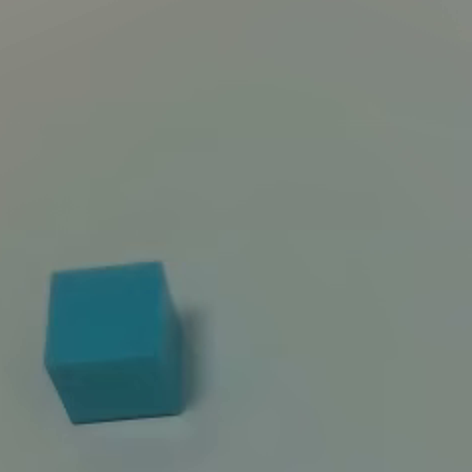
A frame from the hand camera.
[request] I'd like to know the width of the cyan-blue cube. A rough figure will do.
[reply] 5 cm
[request] In this picture, how far from the camera is the cyan-blue cube? A rough figure will do.
[reply] 40 cm
